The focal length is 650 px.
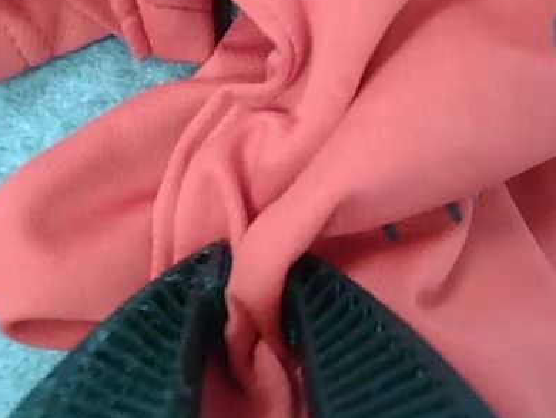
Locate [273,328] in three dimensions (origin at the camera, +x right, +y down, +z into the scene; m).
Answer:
(-0.001, 0.022, 0.123)

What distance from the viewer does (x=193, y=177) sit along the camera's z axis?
0.416ft

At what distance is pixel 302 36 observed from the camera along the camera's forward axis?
120mm

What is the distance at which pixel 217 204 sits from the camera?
12.7 cm

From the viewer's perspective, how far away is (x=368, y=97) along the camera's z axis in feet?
0.38

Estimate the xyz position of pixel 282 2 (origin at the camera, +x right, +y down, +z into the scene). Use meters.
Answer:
(0.001, -0.039, 0.119)

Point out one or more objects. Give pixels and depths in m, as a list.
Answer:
- red shirt (419, 56): 0.112 m

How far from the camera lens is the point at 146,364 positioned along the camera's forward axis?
0.10 meters

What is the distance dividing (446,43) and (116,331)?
0.240 ft

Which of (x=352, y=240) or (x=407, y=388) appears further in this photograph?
(x=352, y=240)

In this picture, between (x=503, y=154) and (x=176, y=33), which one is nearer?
(x=503, y=154)

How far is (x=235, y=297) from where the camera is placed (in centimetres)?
12.0

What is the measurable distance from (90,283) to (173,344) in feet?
0.10

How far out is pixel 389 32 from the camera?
4.54 inches

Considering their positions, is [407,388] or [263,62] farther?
[263,62]

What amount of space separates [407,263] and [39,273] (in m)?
0.07

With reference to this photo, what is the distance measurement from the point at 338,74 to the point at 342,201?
0.02m

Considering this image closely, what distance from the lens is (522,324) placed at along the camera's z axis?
0.13m
